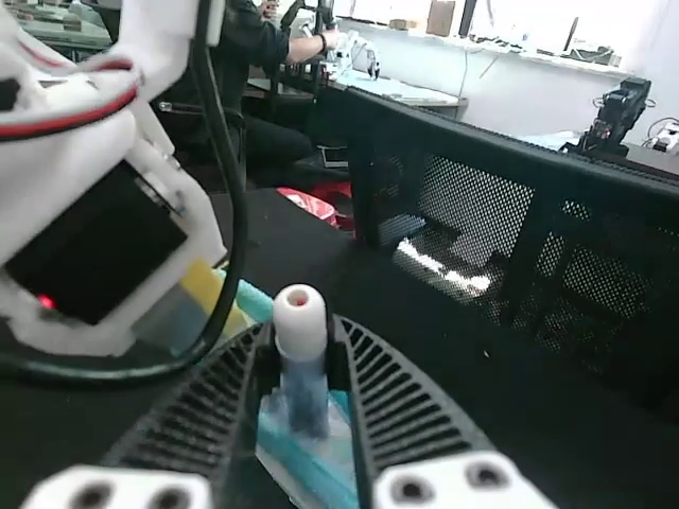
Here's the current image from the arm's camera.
**Give me the depth of the point at (479, 198). [metres]**
0.48

**I want to know how far the point at (357, 356) is from the camera. [metres]**
0.11

**How far away does the point at (350, 353) sit from the point where this was shot? [metres]**
0.11

**Estimate the camera's range to the point at (633, 475). [metres]**
0.34

**What's the depth of the point at (463, 18) in this frame? [metres]**
2.02

**Distance from camera: which is greater, the point at (677, 208) or the point at (237, 87)?**
point at (237, 87)

**How long would a straight line from the point at (479, 198) to the point at (357, 356) be? [metres]**
0.41

